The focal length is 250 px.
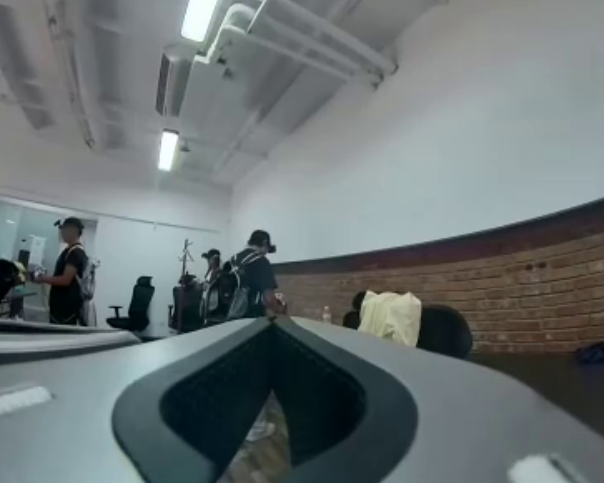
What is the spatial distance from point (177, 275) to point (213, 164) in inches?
81.37

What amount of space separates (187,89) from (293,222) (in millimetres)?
1777

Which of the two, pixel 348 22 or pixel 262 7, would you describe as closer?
pixel 262 7

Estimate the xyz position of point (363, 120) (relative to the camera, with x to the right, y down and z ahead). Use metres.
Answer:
(0.553, -1.027, 1.994)

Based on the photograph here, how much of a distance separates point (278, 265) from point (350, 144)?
5.729ft

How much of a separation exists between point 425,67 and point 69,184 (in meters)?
5.456

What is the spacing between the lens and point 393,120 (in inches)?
68.01

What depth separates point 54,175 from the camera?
10.591ft

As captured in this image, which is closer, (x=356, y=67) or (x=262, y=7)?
(x=262, y=7)

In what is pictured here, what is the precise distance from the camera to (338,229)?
222.5 cm

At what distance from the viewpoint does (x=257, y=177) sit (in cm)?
390.9

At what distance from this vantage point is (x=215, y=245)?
4.496m

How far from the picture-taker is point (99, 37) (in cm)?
158.4

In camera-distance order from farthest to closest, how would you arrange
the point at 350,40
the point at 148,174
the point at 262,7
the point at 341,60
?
1. the point at 148,174
2. the point at 341,60
3. the point at 350,40
4. the point at 262,7

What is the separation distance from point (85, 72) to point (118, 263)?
9.887 feet

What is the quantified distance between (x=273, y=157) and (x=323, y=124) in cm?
116.0

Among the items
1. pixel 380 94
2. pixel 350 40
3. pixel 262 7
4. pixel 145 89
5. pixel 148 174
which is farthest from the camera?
pixel 148 174

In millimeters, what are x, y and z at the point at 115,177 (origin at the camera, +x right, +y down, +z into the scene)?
(-3409, -1068, 3783)

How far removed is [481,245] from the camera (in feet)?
4.378

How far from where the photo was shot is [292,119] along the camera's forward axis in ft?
9.125

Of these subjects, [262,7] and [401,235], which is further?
[401,235]

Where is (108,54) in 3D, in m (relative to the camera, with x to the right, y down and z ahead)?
(-2.138, -2.001, 1.821)

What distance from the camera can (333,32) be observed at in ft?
4.442
